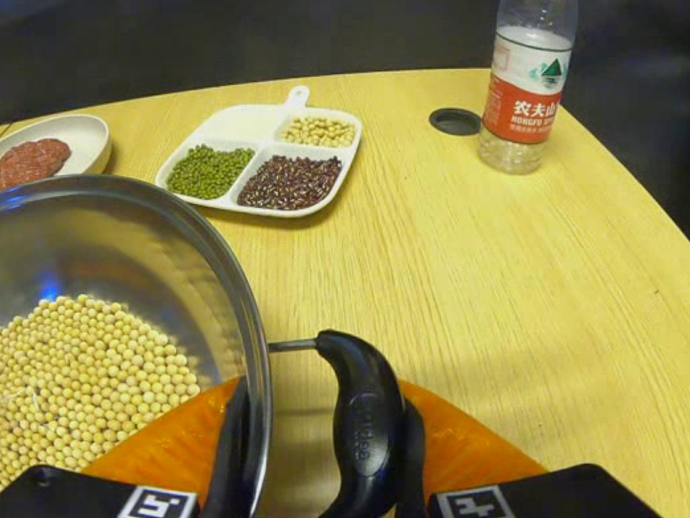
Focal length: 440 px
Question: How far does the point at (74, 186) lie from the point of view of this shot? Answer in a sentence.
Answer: It's roughly 207 millimeters from the lens.

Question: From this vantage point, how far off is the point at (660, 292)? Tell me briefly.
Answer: Estimated at 246 millimeters.

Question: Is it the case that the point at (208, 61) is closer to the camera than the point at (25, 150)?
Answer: No.

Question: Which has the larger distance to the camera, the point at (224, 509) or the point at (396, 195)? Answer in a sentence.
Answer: The point at (396, 195) is the more distant one.

